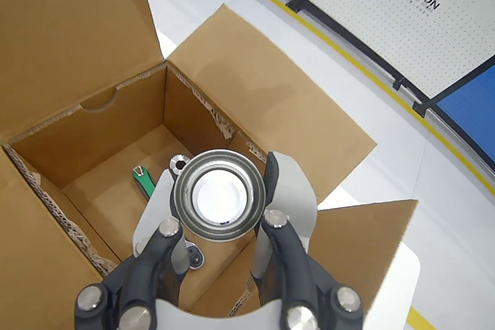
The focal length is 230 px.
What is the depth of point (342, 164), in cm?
30.2
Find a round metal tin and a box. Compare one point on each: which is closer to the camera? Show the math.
Round metal tin: at (218, 188), depth ≈ 9.5 cm
Box: at (60, 64), depth ≈ 23.7 cm
Depths: 9.5 < 23.7
Closer: round metal tin
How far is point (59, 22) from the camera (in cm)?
22.1
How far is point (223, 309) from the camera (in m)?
0.241
